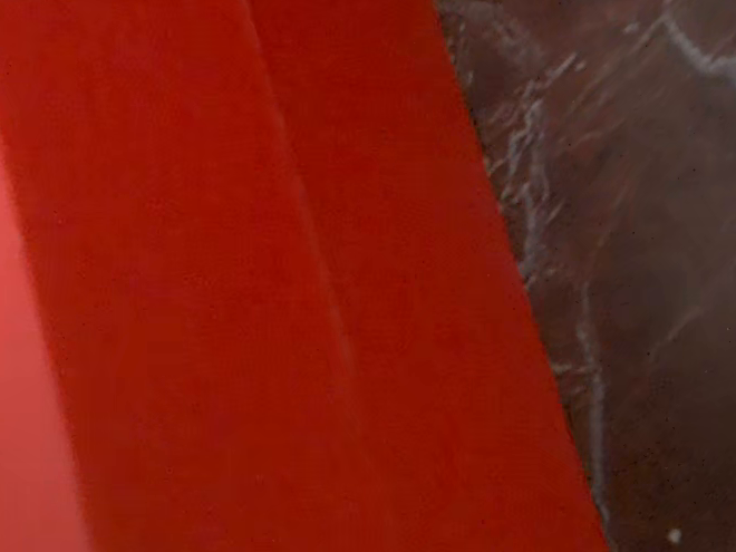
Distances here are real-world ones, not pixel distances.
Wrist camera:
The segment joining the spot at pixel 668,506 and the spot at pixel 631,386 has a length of 0.8 in.
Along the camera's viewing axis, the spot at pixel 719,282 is 5.8 in out.
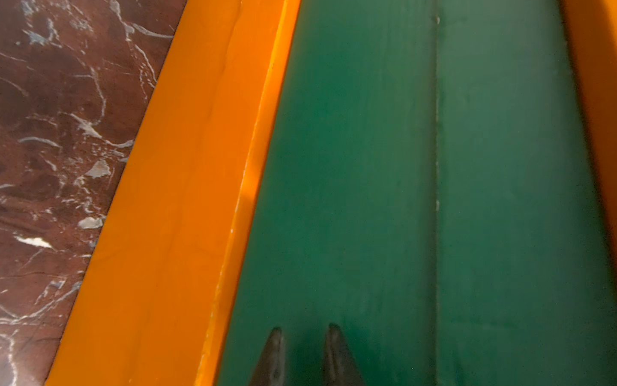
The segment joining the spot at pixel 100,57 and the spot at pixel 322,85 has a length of 6.1 in.
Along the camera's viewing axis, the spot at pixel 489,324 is 3.1 in out.
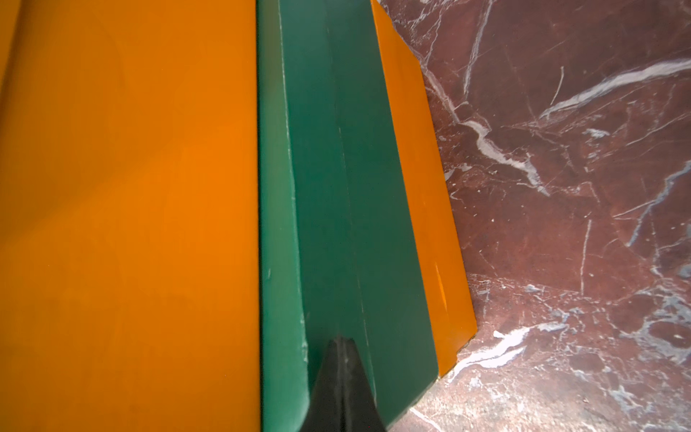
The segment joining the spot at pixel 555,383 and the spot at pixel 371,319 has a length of 8.6 in.
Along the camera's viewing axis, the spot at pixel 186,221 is 3.4 in out.
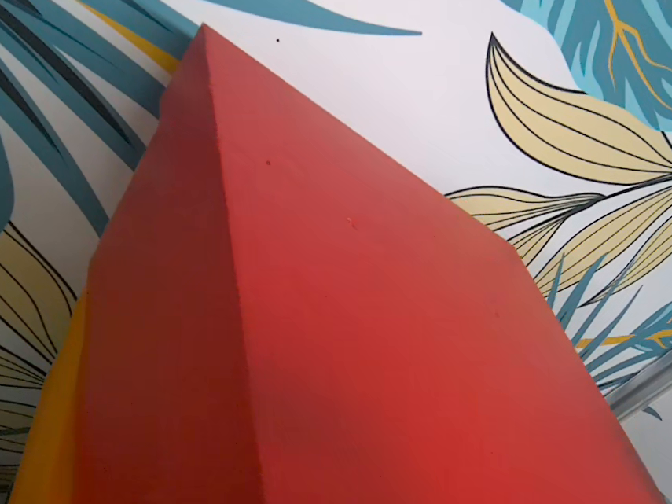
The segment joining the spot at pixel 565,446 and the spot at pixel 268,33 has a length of 9.8 in.
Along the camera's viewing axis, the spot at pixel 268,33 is 12.3 in out.
